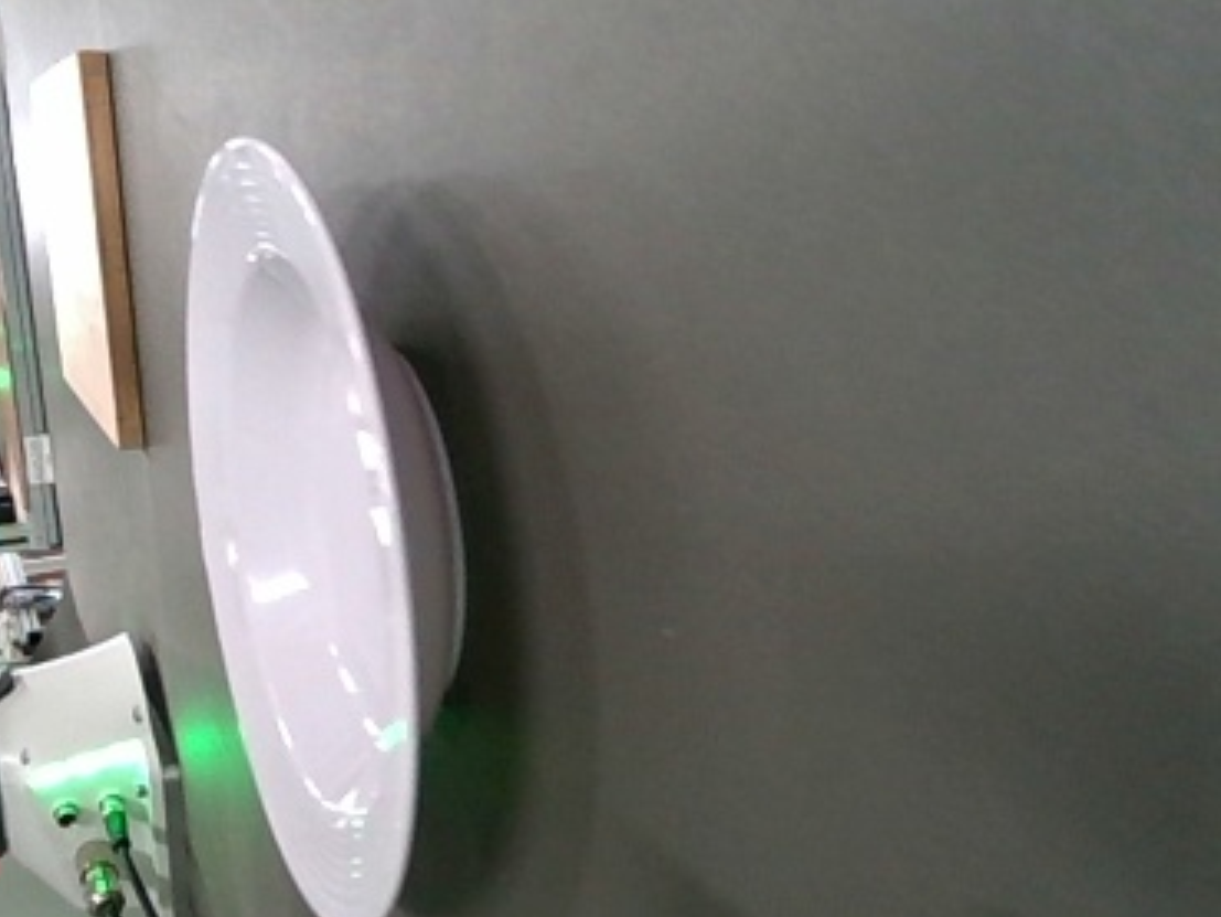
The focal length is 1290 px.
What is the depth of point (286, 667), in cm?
41.7
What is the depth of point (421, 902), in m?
0.397
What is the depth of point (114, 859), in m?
0.884
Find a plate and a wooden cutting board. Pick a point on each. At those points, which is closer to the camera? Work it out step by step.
Plate: pixel (319, 458), depth ≈ 39.3 cm
Wooden cutting board: pixel (77, 117), depth ≈ 76.3 cm
Compare the depths: 39.3 < 76.3
Closer to the camera: plate
